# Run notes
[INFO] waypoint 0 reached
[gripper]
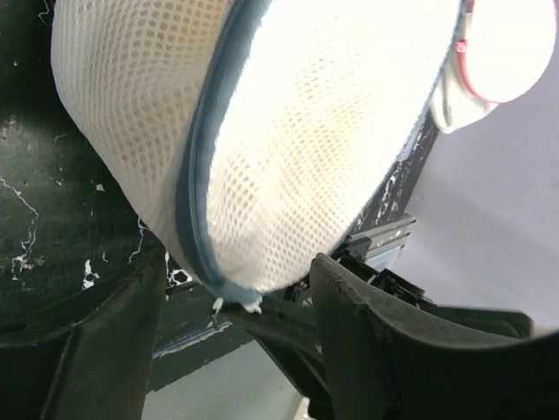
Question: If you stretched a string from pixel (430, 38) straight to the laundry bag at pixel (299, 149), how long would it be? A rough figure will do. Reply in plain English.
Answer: Estimated: 3 inches.

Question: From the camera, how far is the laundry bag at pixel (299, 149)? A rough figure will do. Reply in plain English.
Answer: 7 inches from the camera.

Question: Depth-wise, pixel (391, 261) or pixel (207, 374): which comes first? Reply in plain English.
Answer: Pixel (207, 374), I think.

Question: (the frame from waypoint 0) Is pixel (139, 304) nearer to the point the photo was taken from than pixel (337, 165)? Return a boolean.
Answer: True

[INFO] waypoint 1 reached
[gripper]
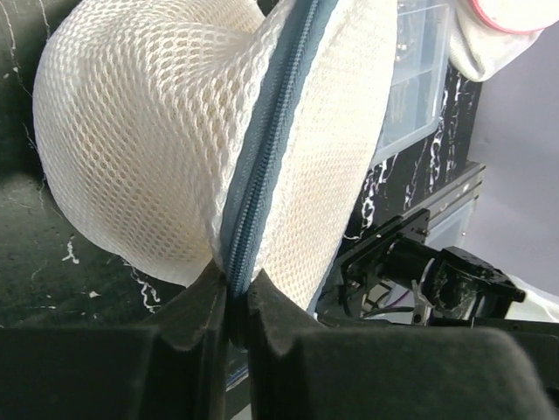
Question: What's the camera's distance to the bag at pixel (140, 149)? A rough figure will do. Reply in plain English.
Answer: Approximately 5 inches.

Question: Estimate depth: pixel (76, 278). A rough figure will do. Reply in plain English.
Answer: Looks like 9 inches.

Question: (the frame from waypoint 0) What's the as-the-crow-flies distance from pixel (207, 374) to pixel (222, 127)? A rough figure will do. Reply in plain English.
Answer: roughly 16 inches

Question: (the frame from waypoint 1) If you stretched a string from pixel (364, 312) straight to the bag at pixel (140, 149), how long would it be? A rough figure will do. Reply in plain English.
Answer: Roughly 18 inches.

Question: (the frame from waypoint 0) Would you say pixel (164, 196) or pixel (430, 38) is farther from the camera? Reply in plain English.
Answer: Looks like pixel (430, 38).

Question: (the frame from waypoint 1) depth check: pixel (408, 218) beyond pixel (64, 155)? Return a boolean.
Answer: True

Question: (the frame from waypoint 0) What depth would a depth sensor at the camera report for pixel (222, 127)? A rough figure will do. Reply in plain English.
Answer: Close to 4 inches.

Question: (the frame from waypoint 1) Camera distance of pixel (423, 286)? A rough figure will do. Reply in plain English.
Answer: 19 inches from the camera.

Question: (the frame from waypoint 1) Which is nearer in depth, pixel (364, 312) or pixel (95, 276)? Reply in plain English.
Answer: Pixel (95, 276), I think.

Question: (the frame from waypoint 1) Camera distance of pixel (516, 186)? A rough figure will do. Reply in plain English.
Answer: It's 26 inches away.

